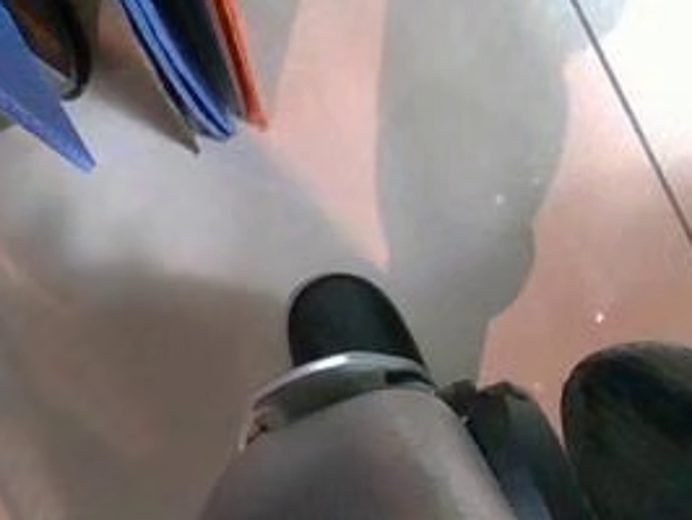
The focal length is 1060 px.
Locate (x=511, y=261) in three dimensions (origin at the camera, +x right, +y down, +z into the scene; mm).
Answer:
(88, 2, 611)

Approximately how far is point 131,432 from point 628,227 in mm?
300

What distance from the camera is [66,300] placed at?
1.986 feet

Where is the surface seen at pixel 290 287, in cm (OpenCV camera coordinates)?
(-3.3, 1.6, 60.8)

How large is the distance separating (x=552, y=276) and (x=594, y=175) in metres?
0.059

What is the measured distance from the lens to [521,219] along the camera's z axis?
61.1 cm

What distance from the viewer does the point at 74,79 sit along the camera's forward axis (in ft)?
1.906

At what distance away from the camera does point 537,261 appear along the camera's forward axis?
2.006ft

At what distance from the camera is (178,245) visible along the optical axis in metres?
0.605

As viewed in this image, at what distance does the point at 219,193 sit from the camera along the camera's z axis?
60.6 centimetres

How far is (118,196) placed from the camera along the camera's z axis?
60.4 centimetres

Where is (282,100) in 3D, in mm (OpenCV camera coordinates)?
(-38, -90, 607)

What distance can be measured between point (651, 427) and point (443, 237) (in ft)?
1.692

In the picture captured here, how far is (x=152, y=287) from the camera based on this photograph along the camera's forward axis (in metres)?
0.605

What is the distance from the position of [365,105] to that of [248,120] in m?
0.068

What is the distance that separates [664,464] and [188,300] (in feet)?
1.729

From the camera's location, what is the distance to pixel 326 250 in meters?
0.609

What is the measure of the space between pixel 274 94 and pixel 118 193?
106 millimetres
